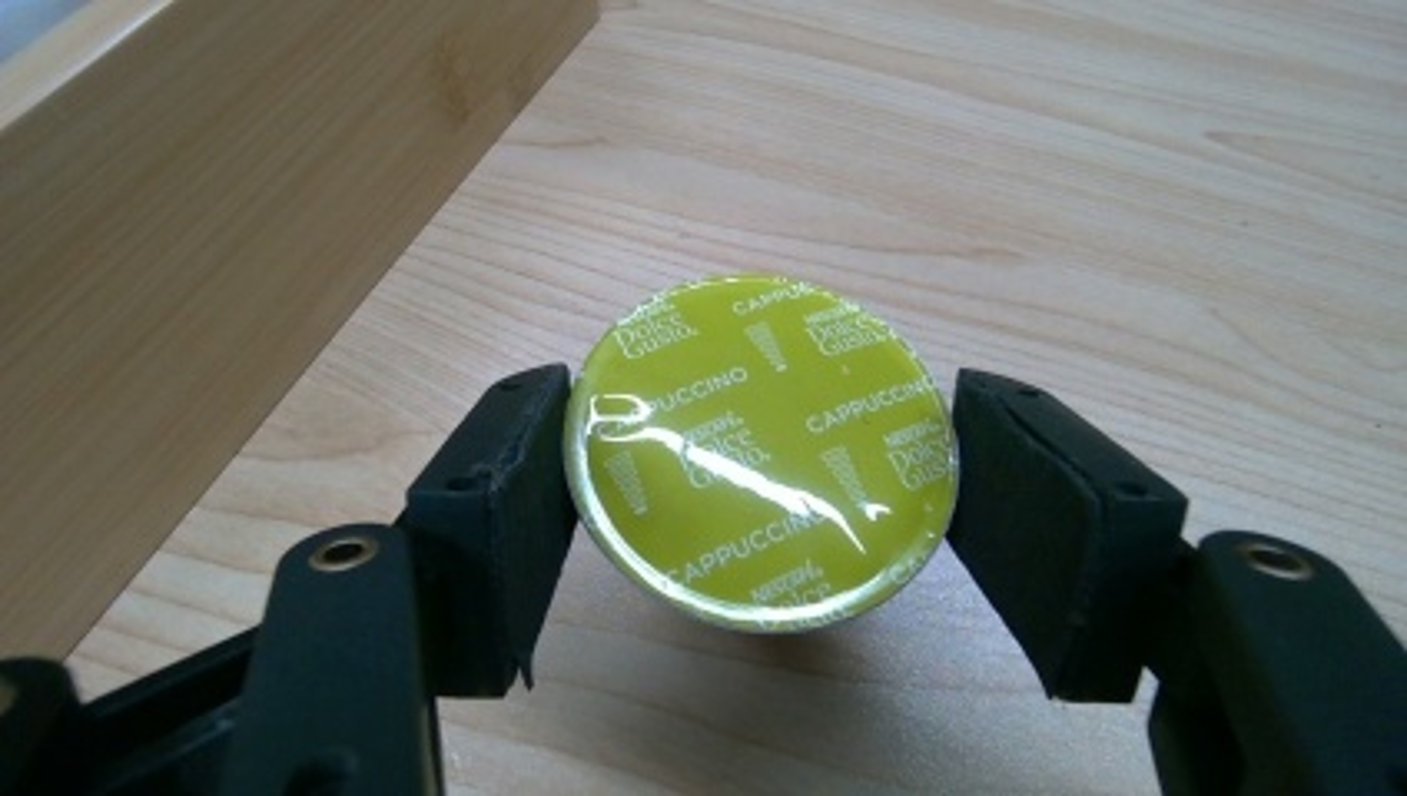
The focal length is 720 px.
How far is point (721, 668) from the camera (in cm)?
13.1
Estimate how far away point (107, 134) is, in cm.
11.2
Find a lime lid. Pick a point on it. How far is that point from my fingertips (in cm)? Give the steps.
Where the fingertips would meet: at (759, 439), depth ~ 11.2 cm
Lime lid: at (758, 442), depth ~ 8.3 cm
Ahead = object depth - fingertip depth = 8.3 - 11.2 = -2.9 cm
Right of the fingertips ~ -0.2 cm
Down from the fingertips ~ -0.1 cm
Total distance = sqrt(ahead**2 + right**2 + down**2) = sqrt((-2.9)**2 + (-0.2)**2 + (-0.1)**2) = 2.9 cm
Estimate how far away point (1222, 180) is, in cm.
18.6
